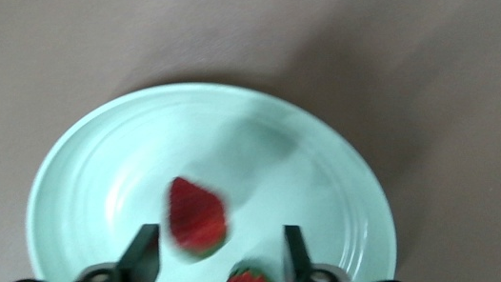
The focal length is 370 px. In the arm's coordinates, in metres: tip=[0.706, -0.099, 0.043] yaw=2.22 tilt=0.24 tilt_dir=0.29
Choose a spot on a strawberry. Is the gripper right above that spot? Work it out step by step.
Strawberry: at (197, 221)
Where the gripper would land: (228, 209)
Gap right in the image ~ -0.014 m
Gap up in the image ~ -0.001 m
Image right, in the arm's axes = (cos(yaw), sin(yaw)) = (cos(2.22), sin(2.22)) = (-0.605, 0.797)
Image up, in the arm's axes = (-sin(yaw), cos(yaw)) = (-0.797, -0.605)
Move = gap right * image right + gap up * image up = -0.014 * (-0.605, 0.797) + (-0.001) * (-0.797, -0.605) = (0.009, -0.011) m
Goal = tip + move = (0.706, -0.099) + (0.009, -0.011) = (0.715, -0.110) m
Distance to move = sqrt(0.009**2 + (-0.011)**2) = 0.014 m
Lined up (within 0.02 m)? 0.014 < 0.02, so yes
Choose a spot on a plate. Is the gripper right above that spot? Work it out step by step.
Plate: at (282, 169)
Where the gripper would land: (228, 209)
Gap right in the image ~ 0.028 m
Gap up in the image ~ 0.014 m
Image right, in the arm's axes = (cos(yaw), sin(yaw)) = (cos(2.22), sin(2.22)) = (-0.605, 0.797)
Image up, in the arm's axes = (-sin(yaw), cos(yaw)) = (-0.797, -0.605)
Move = gap right * image right + gap up * image up = 0.028 * (-0.605, 0.797) + 0.014 * (-0.797, -0.605) = (-0.028, 0.014) m
Goal = tip + move = (0.706, -0.099) + (-0.028, 0.014) = (0.678, -0.085) m
Distance to move = sqrt((-0.028)**2 + 0.014**2) = 0.031 m
Lined up (within 0.02 m)? 0.031 >= 0.02, so no
